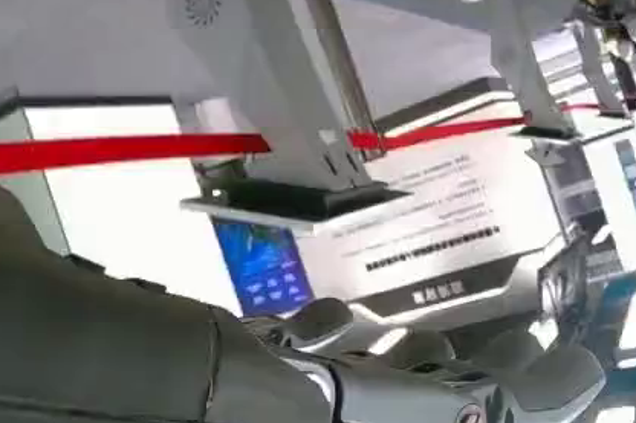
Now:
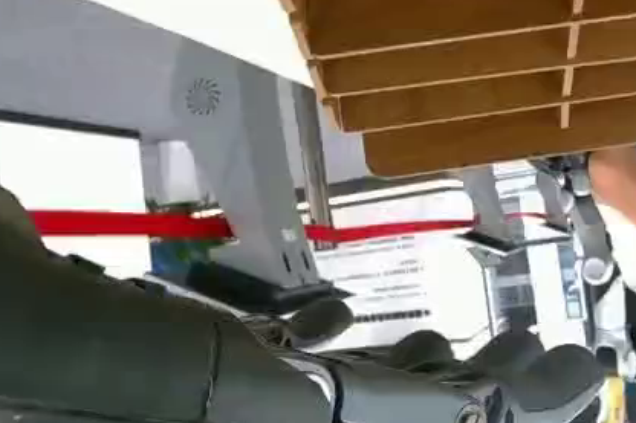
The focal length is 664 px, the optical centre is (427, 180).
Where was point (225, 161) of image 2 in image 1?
[241, 65]
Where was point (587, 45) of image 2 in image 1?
out of view
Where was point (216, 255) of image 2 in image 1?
[254, 171]
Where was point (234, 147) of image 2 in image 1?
[248, 51]
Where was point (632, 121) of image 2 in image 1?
out of view
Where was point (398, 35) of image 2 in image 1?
out of view
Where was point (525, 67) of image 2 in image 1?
out of view
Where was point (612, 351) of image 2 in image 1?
out of view
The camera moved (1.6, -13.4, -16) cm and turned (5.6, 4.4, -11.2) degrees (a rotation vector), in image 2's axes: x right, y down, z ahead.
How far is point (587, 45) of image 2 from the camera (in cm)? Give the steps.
Match in image 1: out of view, so can't triangulate
Estimated depth: about 26.3 cm
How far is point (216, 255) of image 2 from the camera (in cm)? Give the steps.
Match in image 1: (254, 171)
Lens distortion: small
Corrected for the turn = (254, 171) rotated by (-5.6, -4.4, 11.2) degrees = (197, 197)
Parallax in y = 197 - 255 = -58 px
Pixels from centre = 197 - 180 = 17 px
Depth = (focal length * move down - pixels from centre * move ahead) / parallax = (664 * (-13.4) - 17 * (-16)) / (-58) = (-8897.6 - (-272)) / (-58) = -8625.6 / (-58) = 148.7 cm
